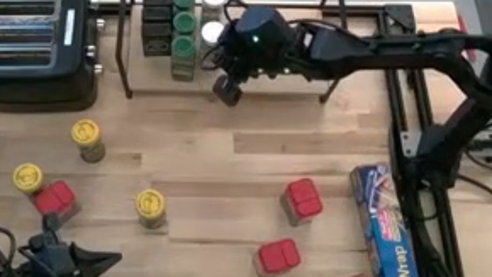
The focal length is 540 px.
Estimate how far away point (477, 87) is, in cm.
68.8
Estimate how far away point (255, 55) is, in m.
0.915
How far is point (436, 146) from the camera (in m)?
0.891
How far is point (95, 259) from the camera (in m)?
0.795
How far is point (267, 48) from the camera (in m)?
0.857
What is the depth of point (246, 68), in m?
0.952
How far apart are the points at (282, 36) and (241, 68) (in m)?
0.133
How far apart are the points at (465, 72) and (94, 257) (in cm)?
56.8
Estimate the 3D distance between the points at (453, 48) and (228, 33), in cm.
34.6
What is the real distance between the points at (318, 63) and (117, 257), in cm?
41.9
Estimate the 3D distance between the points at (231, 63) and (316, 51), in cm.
18.5
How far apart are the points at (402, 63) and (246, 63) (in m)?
0.271
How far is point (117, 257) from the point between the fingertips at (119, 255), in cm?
0.9
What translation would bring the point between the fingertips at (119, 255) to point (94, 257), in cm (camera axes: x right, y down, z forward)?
-3.5, -0.4, -2.3
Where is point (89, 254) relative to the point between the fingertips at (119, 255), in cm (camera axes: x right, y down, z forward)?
-4.3, -0.9, -2.3
